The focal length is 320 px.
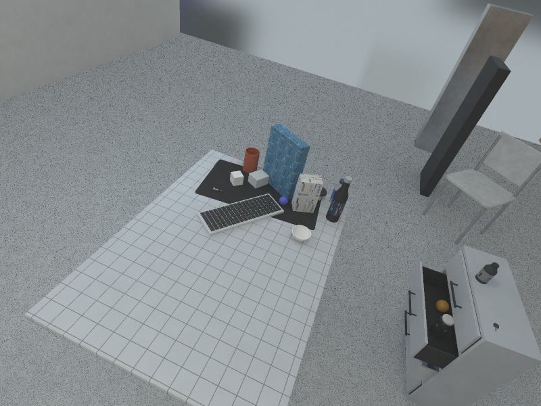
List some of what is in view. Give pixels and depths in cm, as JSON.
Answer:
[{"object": "mug", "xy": [251, 160], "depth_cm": 156.1}, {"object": "box", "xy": [258, 178], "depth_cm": 150.7}, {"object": "keyboard", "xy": [239, 214], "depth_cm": 135.1}]

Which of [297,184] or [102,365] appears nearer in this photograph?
[297,184]

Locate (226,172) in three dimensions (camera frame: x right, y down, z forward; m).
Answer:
(-0.217, -0.153, 1.586)

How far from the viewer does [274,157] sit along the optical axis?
147.3 centimetres

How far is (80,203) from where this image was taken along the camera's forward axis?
2380mm

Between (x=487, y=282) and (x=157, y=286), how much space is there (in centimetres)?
147.8

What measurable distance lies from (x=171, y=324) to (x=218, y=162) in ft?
2.91

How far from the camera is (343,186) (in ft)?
4.38

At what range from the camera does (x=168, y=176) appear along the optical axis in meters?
2.79

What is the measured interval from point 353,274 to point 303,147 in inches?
52.77

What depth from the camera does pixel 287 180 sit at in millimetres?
1455

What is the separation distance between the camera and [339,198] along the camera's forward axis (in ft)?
4.45

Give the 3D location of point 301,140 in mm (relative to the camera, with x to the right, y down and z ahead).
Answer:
(132, -268, 1365)

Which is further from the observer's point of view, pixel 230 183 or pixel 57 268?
pixel 57 268

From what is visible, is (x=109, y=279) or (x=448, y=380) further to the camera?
(x=448, y=380)

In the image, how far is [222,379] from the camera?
34.51 inches

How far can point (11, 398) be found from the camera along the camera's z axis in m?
1.44

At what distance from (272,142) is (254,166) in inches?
7.50
